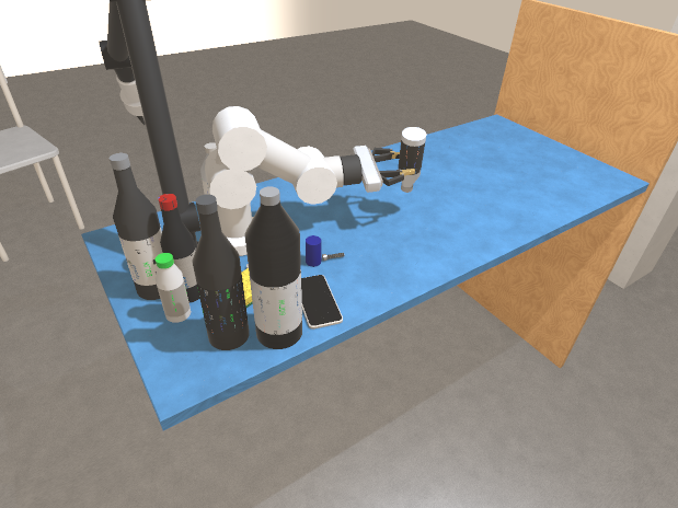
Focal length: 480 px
Query: Which of the two, the spot at pixel column 485, row 164 or the spot at pixel column 215, row 342, is further from the camera?
Result: The spot at pixel column 485, row 164.
Query: What's the camera depth reading for the spot at pixel column 262, row 285? Roughly is fine.
Result: ~0.79 metres.
Query: Measure the bottle at pixel column 179, row 243 to the spot at pixel column 262, row 285, straight line. Roughly is fine.
Result: ~0.21 metres.
Query: how far is it the spot at pixel column 215, row 342 to the spot at pixel column 482, row 211
Roughly is fine.
Result: ~0.77 metres.
